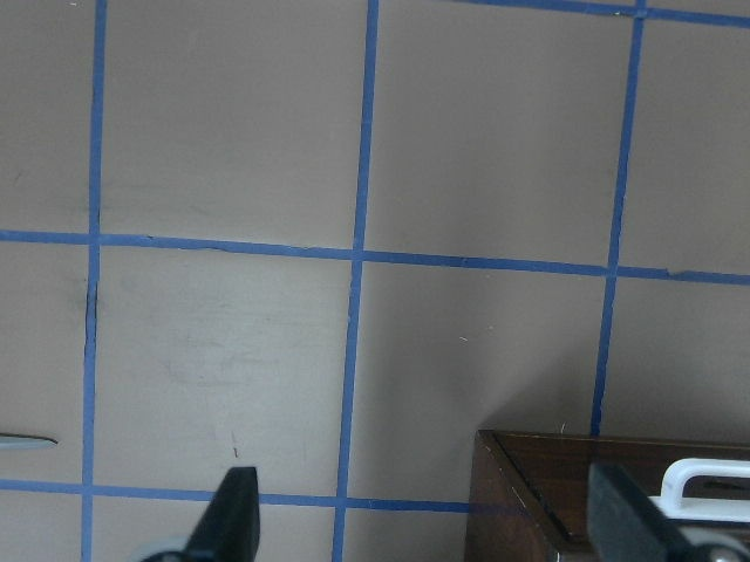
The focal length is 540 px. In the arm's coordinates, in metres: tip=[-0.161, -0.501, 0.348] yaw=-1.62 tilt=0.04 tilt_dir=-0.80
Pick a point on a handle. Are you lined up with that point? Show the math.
Handle: at (675, 506)
Where the gripper would land: (380, 316)
Gap right in the image ≈ 0.189 m
Gap up in the image ≈ -0.107 m
Image right, in the arm's axes = (cos(yaw), sin(yaw)) = (cos(-1.62), sin(-1.62)) = (-0.049, -0.999)
Image up, in the arm's axes = (-sin(yaw), cos(yaw)) = (0.999, -0.049)
Move = gap right × image right + gap up × image up = 0.189 × (-0.049, -0.999) + (-0.107) × (0.999, -0.049) = (-0.116, -0.184) m
New position = tip + move = (-0.161, -0.501) + (-0.116, -0.184) = (-0.277, -0.685) m
Length of the move = √((-0.116)² + (-0.184)²) = 0.218 m
Lined up (within 0.02 m)? 0.218 ≥ 0.02, so no
